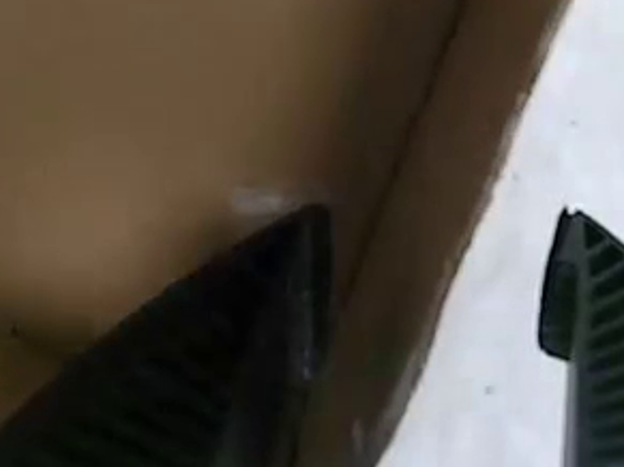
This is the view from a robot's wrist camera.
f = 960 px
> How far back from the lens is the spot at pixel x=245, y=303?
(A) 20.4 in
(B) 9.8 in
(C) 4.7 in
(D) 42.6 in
(C) 4.7 in
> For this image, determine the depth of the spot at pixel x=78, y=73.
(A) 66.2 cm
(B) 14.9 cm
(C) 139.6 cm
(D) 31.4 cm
(B) 14.9 cm
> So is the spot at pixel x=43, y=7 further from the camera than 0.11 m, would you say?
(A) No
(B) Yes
(B) Yes
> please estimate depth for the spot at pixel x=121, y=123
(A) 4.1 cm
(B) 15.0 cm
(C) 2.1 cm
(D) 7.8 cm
(B) 15.0 cm
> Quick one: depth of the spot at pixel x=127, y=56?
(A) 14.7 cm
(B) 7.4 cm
(A) 14.7 cm
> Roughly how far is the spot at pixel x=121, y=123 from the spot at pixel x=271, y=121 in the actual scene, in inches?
0.9 in
